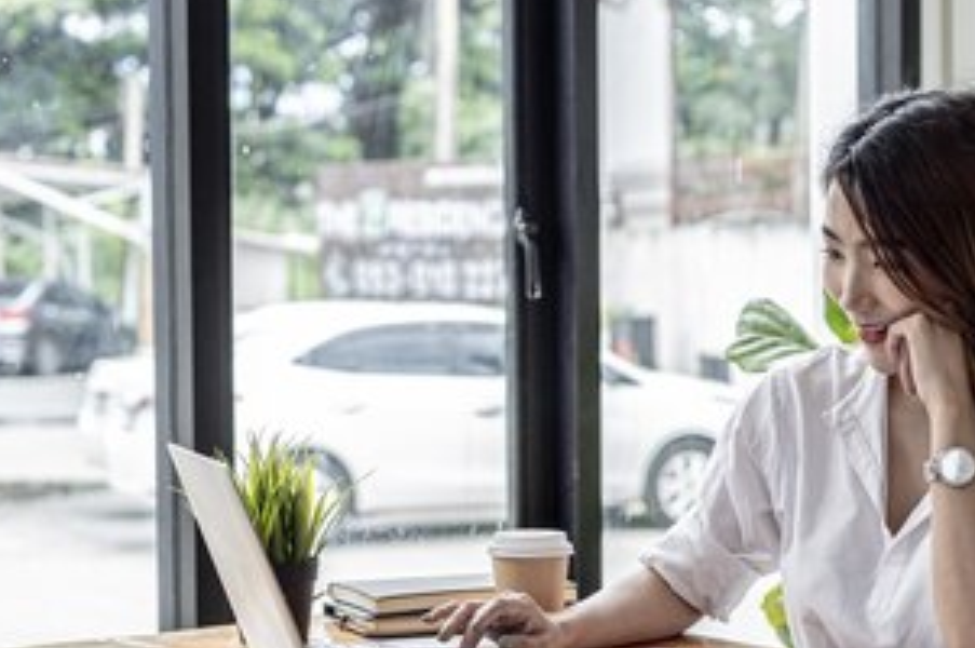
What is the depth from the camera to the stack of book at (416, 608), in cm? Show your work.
Edges: (320, 600), (493, 592)
Physical span across the line of sight ≈ 18.5 cm
Apparent span = sqrt((493 - 320)^2 + (600 - 592)^2) = 173 px
Focal length ≈ 2760 px
Depth = focal length * physical span / apparent span = 2760 * 18.5 / 173 = 295.1 cm
